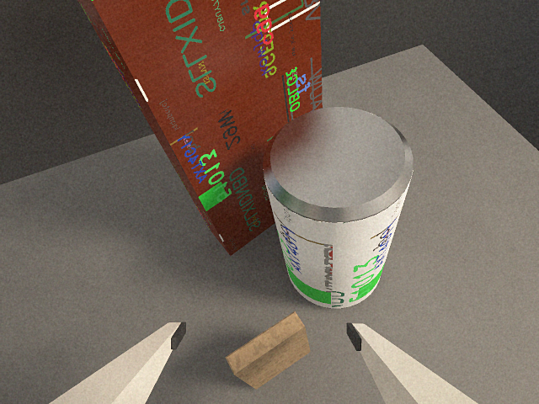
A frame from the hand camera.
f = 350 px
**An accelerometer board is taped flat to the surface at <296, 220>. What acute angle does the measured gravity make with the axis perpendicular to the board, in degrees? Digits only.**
90

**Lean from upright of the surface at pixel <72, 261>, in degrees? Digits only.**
90

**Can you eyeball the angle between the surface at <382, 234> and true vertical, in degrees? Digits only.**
0

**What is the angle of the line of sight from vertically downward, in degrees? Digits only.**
35

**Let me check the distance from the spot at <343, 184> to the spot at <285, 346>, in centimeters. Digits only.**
9.1

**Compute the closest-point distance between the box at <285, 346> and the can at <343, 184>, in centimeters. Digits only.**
2.3

